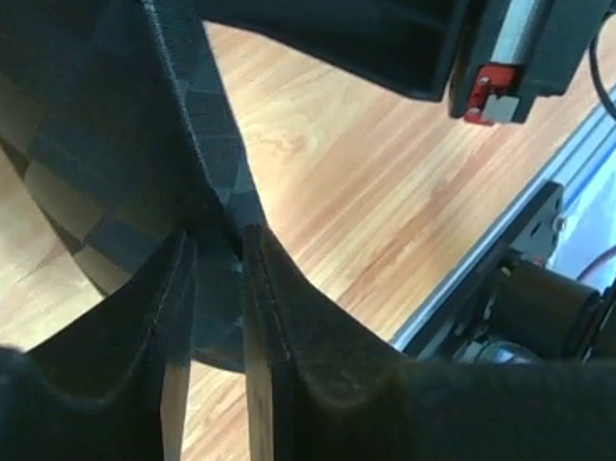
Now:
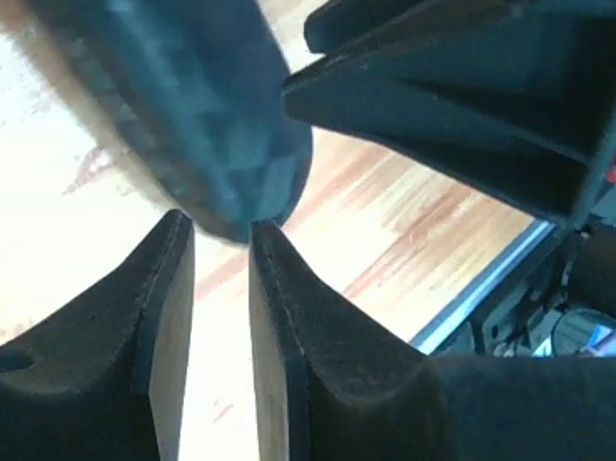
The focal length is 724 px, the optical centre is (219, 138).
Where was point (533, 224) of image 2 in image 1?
[460, 262]
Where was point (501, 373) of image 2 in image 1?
on the gripper
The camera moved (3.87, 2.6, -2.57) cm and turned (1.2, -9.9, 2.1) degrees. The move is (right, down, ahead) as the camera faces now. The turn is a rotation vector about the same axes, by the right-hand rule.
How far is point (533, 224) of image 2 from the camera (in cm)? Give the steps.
Match in image 1: (460, 262)
Lens distortion: small
Corrected for the turn = (460, 262) rotated by (-1.2, 9.9, -2.1) degrees = (616, 276)
Parallax in x = 616 − 533 = 83 px
Pixels from centre = 616 − 219 = 397 px
Depth = (focal length × move right − pixels from centre × move ahead) / parallax = (724 × 3.87 − 397 × (-2.57)) / 83 = (2801.88 − (-1020.29)) / 83 = 3822.17 / 83 = 46.1 cm
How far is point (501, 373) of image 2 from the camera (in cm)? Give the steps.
Match in image 1: it moves with the camera, so can't triangulate
Estimated depth ≈ 3.3 cm
